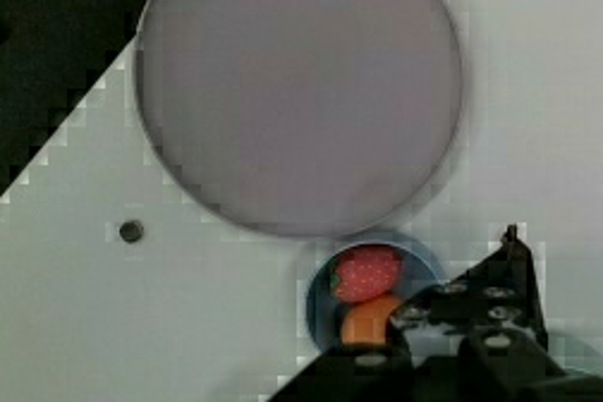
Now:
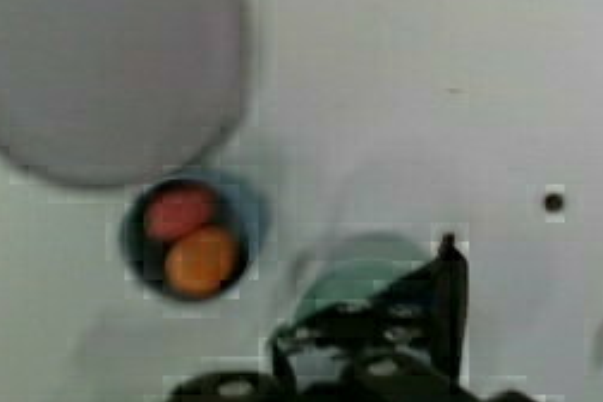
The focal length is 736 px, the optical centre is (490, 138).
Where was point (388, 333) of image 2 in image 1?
on the gripper
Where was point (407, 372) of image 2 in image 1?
on the gripper
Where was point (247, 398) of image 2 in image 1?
on the gripper
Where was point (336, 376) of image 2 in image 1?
on the gripper
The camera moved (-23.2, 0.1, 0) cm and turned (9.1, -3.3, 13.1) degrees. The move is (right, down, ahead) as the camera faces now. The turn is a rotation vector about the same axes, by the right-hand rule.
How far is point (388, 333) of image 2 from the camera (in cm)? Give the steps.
Same point in image 1: it moves with the camera, so can't triangulate
Depth by eye ~ 11.9 cm
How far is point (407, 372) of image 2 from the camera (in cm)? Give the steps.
Same point in image 1: it moves with the camera, so can't triangulate
Depth by eye ~ 10.1 cm
